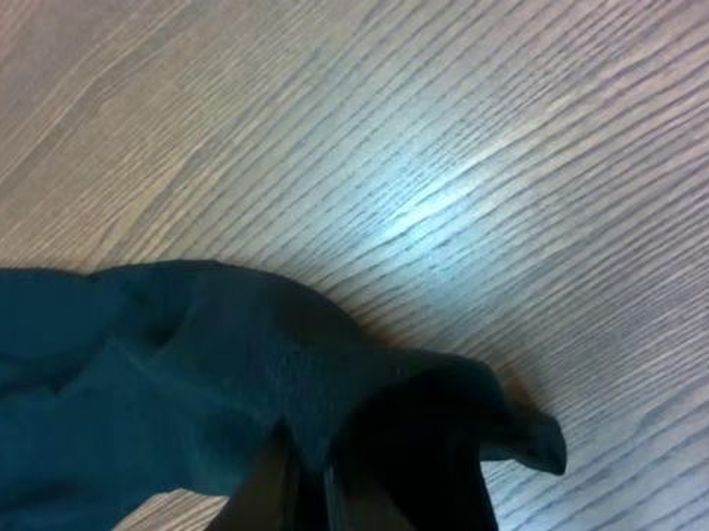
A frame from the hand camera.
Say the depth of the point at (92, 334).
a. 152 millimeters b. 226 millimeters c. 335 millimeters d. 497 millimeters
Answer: c
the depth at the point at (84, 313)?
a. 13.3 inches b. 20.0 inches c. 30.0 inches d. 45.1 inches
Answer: a
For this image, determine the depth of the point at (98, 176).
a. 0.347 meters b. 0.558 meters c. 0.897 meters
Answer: a
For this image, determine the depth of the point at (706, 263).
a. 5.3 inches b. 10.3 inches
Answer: b
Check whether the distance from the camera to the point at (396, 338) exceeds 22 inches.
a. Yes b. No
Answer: b
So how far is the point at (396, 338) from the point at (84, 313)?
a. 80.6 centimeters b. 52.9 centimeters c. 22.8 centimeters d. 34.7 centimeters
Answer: c
